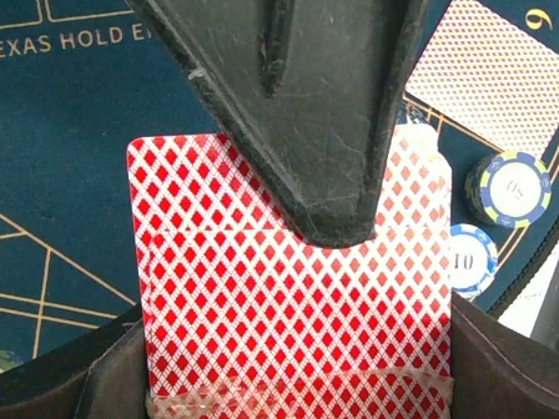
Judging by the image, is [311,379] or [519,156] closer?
[311,379]

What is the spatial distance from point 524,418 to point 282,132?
6.0 cm

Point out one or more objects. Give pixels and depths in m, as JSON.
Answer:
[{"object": "card deck", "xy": [211, 276], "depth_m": 0.107}]

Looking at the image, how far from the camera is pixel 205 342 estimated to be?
10.8 centimetres

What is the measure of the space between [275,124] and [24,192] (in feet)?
0.728

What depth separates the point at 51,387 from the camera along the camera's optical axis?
2.97 inches

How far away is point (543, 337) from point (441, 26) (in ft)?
0.623

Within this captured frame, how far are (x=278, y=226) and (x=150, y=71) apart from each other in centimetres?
19.9

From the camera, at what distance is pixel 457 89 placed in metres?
0.289

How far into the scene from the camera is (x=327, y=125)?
96mm

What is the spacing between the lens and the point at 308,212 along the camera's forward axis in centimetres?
10.1

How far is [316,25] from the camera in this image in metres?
0.090

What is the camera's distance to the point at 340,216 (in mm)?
102

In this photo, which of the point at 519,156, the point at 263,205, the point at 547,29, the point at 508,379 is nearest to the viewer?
the point at 508,379

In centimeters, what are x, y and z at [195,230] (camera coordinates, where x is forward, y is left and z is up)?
(10.6, 1.6, -0.4)

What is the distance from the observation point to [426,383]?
11.1cm

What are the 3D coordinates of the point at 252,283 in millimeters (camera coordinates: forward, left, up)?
(107, 5, -15)

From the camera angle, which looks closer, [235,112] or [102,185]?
[235,112]
